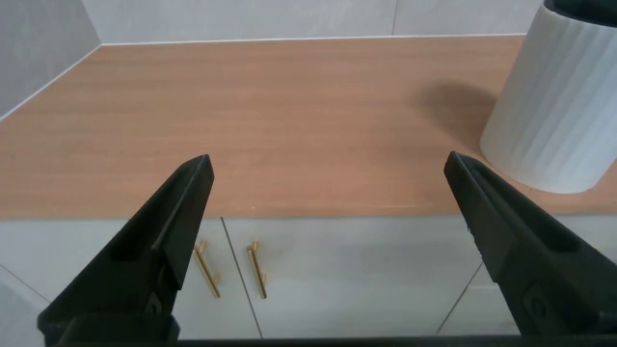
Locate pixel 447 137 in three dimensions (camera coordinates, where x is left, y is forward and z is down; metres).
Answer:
(-0.228, 0.504, -0.065)

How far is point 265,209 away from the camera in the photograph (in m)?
0.392

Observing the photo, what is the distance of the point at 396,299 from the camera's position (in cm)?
62.4

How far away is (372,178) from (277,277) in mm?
247

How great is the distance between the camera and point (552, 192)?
0.403 m

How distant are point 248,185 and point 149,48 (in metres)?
0.614

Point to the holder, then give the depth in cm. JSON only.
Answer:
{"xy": [565, 106], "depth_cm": 34.1}

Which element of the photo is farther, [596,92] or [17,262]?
[17,262]

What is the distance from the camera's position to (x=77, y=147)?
49.5 centimetres

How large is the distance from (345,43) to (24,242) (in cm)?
77.5

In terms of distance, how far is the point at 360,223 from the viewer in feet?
1.384

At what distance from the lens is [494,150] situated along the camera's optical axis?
437mm

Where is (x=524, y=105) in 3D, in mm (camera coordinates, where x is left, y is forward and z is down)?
(-267, 377, -88)

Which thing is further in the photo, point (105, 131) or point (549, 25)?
point (105, 131)

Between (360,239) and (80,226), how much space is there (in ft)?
1.246

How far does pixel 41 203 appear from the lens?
40.9cm

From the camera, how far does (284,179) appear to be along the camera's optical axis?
43.2 centimetres

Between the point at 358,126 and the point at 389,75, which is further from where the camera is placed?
the point at 389,75
